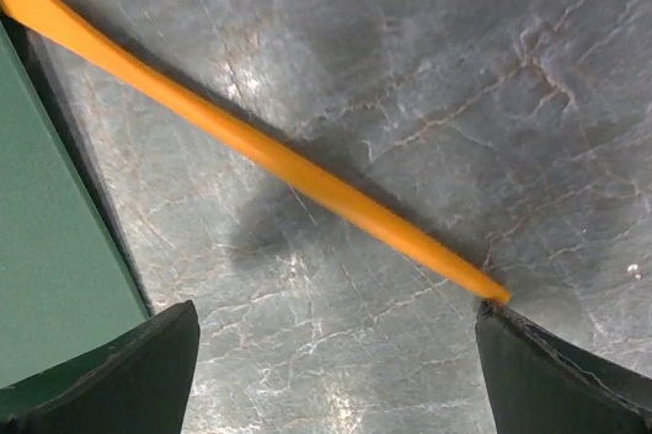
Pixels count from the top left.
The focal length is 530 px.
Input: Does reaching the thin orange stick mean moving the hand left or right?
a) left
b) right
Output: a
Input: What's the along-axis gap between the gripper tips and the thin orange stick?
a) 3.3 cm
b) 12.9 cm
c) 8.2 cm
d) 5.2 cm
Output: d
